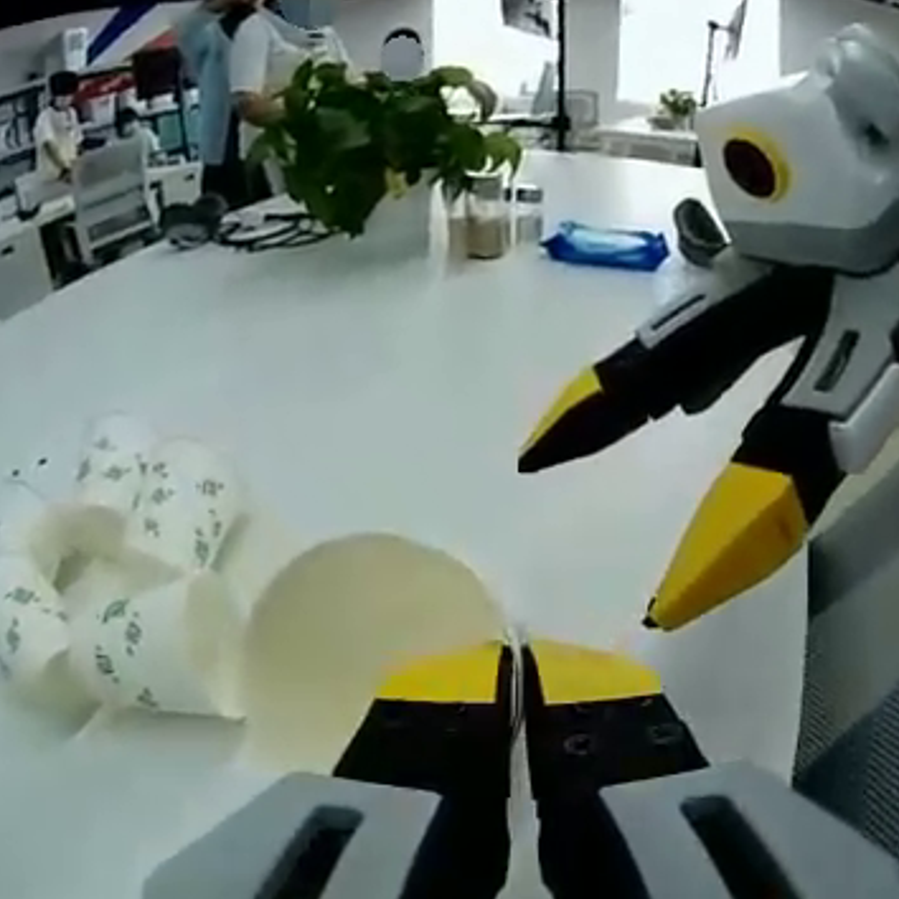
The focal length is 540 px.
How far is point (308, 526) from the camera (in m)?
0.32
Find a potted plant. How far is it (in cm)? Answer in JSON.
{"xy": [359, 143], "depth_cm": 60.3}
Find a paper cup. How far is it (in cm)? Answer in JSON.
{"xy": [161, 651], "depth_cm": 17.4}
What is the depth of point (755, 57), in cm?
427.6
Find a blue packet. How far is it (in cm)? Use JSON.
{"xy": [575, 245], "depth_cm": 73.8}
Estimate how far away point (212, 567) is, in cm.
28.5
